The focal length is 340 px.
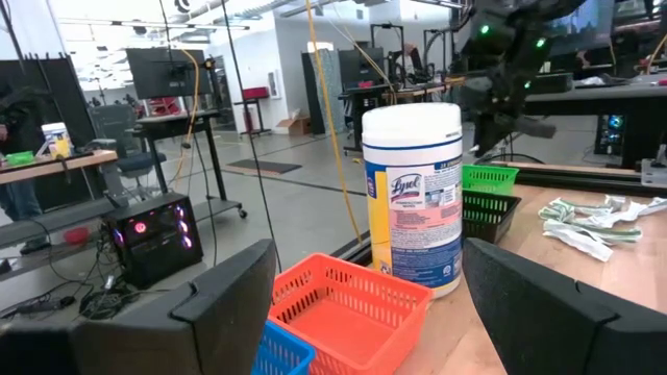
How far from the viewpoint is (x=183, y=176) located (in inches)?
145.98

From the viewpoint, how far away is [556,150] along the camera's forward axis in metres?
3.213

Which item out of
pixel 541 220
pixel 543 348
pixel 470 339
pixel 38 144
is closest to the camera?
pixel 543 348

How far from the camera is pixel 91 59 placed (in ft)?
13.924

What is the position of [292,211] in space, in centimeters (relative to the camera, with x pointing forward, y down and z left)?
(273.0, 16.9, 35.5)

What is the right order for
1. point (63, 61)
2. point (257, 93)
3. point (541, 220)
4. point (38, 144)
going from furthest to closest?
point (257, 93) → point (63, 61) → point (38, 144) → point (541, 220)

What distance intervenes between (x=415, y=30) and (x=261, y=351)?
5838 millimetres

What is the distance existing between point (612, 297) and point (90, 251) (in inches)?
112.47

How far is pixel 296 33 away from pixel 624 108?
544.5 centimetres

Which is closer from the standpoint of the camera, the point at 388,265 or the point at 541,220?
the point at 388,265

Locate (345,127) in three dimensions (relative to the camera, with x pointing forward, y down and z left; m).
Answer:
(5.214, -0.979, -0.140)

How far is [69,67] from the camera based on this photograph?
9.671ft

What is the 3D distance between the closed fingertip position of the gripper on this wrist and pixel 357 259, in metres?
0.377

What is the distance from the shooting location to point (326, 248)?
2.097 m

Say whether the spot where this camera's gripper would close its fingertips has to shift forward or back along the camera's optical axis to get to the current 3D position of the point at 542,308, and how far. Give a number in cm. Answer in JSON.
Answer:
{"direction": "back", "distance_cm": 3.9}

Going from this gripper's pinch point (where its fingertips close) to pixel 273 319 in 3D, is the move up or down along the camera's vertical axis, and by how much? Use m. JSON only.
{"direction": "down", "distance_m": 0.092}

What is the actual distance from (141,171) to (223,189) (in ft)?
2.144

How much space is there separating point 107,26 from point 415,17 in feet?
14.249

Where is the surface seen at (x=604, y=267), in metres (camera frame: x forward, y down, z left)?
(0.417, 0.095, -0.336)

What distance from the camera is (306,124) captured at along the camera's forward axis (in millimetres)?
5866

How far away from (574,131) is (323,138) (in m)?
3.357

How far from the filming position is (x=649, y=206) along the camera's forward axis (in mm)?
541

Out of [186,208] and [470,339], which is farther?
[186,208]

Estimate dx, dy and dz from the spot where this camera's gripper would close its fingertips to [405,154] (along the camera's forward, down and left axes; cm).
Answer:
(21.4, -5.4, -5.6)

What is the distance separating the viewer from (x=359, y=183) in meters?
3.226

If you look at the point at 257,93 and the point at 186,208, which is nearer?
the point at 186,208

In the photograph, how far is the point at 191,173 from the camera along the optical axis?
12.064 ft
